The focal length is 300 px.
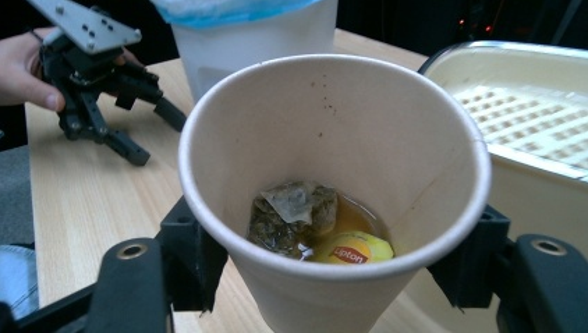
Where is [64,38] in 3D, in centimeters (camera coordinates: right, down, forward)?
(-20.7, -11.6, 27.0)

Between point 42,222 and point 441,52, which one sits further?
point 42,222

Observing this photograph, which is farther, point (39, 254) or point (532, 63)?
point (39, 254)

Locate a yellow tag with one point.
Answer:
[351, 251]

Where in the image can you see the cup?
[333, 172]

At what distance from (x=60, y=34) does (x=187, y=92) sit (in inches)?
7.37

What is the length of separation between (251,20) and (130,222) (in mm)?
206

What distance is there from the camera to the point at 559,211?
11.0 centimetres

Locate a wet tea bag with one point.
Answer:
[291, 213]

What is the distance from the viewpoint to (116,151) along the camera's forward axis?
0.302 meters

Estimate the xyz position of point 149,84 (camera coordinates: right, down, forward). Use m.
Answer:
(-0.166, -0.095, 0.347)

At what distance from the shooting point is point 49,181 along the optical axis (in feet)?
0.990

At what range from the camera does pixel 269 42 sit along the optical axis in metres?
0.289

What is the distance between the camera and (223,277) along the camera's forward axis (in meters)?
0.215

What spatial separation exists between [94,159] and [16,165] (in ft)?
4.871

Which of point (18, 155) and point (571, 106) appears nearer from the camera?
point (571, 106)

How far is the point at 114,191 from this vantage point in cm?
28.9

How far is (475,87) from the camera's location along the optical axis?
0.207 metres

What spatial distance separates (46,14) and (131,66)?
91mm

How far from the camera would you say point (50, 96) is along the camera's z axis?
27.2cm
